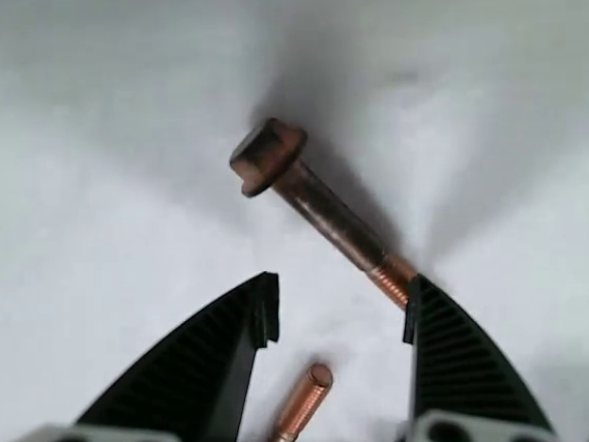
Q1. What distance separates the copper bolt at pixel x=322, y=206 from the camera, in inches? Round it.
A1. Estimated at 4 in.

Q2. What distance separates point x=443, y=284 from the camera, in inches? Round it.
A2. Estimated at 5 in.

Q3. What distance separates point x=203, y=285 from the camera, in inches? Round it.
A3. Estimated at 5 in.

